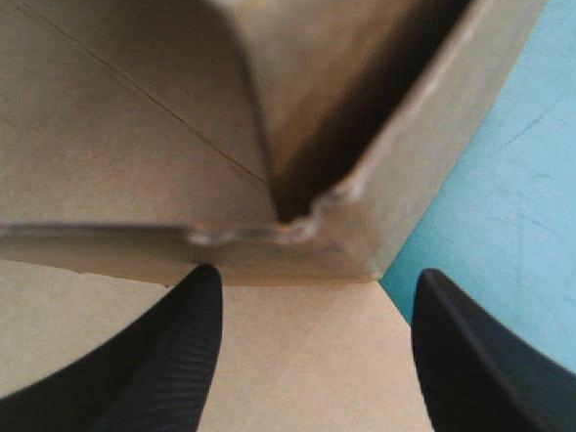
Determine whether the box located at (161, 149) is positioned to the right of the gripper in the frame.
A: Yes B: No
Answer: B
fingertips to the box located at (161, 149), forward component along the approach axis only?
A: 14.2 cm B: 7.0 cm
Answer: A
